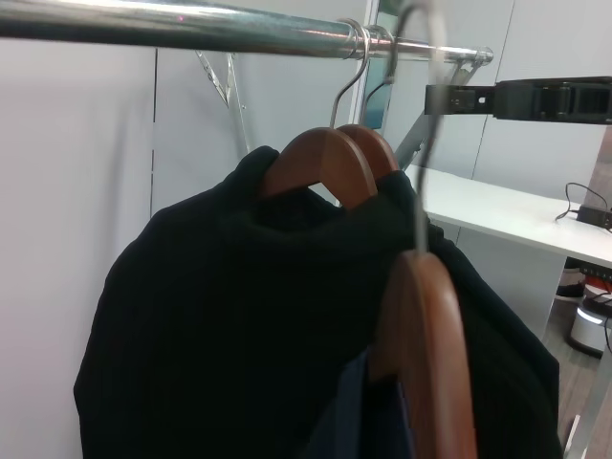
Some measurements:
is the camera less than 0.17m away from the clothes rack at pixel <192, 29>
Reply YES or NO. NO
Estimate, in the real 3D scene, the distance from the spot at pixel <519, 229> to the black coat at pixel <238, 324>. 1.31m
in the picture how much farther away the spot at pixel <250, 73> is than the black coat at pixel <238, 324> 0.57m
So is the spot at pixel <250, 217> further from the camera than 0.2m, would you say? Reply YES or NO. YES
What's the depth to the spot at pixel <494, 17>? 1.96m
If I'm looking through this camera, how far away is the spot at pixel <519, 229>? 1.62m
